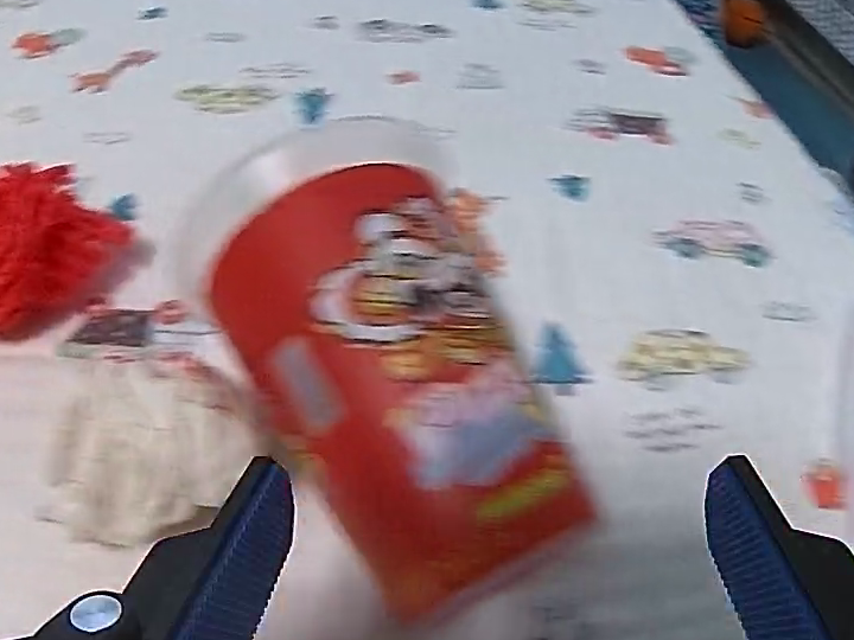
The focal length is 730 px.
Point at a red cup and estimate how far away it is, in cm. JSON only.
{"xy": [327, 258], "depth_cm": 16.9}
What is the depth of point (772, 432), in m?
0.242
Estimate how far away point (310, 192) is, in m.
0.176
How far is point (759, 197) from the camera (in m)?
0.337
